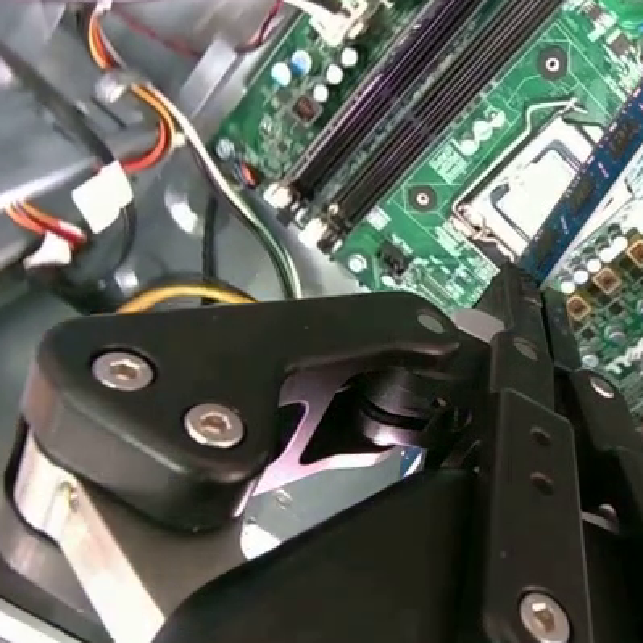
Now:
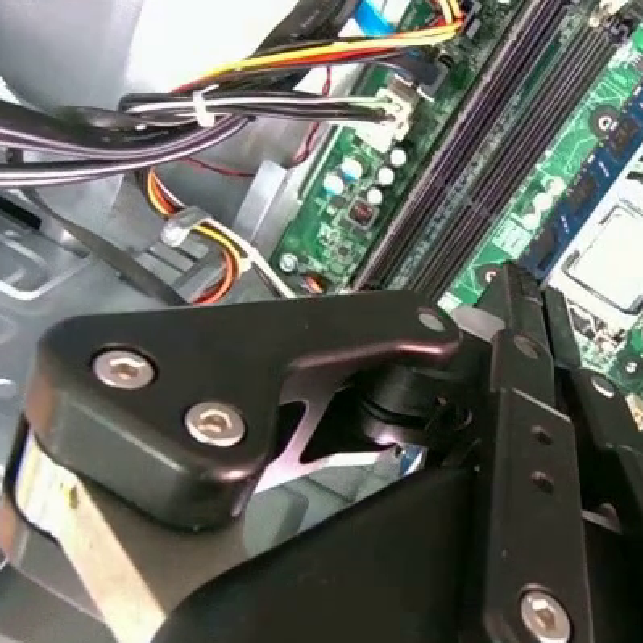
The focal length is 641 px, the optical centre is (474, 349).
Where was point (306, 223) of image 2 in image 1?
[249, 112]
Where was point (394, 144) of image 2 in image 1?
[346, 42]
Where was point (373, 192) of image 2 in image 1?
[319, 89]
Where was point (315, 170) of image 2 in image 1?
[266, 59]
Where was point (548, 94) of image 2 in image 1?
[502, 23]
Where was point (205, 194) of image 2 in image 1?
[150, 65]
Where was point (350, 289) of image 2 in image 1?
[282, 182]
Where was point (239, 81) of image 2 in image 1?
out of view
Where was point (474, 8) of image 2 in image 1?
out of view
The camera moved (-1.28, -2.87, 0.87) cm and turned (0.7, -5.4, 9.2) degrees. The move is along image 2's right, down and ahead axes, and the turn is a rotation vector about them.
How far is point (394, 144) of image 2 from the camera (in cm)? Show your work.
Match in image 1: (346, 42)
Lens distortion: small
Without the rotation = (346, 42) rotated by (-0.7, 5.4, -9.2) degrees = (363, 76)
Shift in y = 76 − 144 = -68 px
Pixels from centre = 76 − 349 = -273 px
Depth = (focal length × move down − pixels from centre × move ahead) ÷ shift = (641 × (-2.87) − (-273) × 0.87) ÷ (-68) = (-1839.67 − (-237.51)) ÷ (-68) = -1602.16 ÷ (-68) = 23.6 cm
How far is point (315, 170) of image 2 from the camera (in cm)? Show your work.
Match in image 1: (266, 59)
Lens distortion: small
Without the rotation = (266, 59) rotated by (-0.7, 5.4, -9.2) degrees = (290, 107)
Shift in y = 107 − 170 = -63 px
Pixels from centre = 107 − 349 = -242 px
Depth = (focal length × move down − pixels from centre × move ahead) ÷ shift = (641 × (-2.87) − (-242) × 0.87) ÷ (-63) = (-1839.67 − (-210.54)) ÷ (-63) = -1629.13 ÷ (-63) = 25.9 cm
